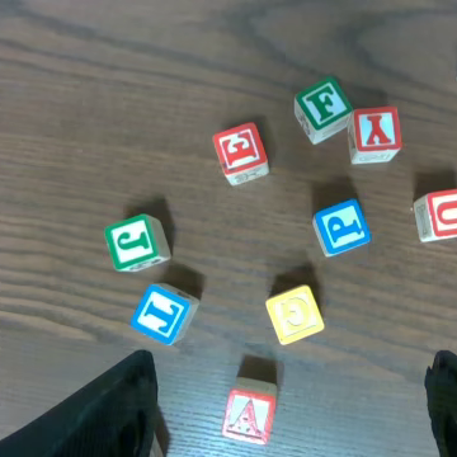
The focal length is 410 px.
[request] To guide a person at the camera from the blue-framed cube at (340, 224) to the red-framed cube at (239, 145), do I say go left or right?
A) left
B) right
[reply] A
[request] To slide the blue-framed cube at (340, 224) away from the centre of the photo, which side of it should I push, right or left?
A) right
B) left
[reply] B
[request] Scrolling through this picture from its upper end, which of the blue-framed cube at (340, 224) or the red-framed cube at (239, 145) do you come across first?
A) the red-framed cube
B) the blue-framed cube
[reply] A
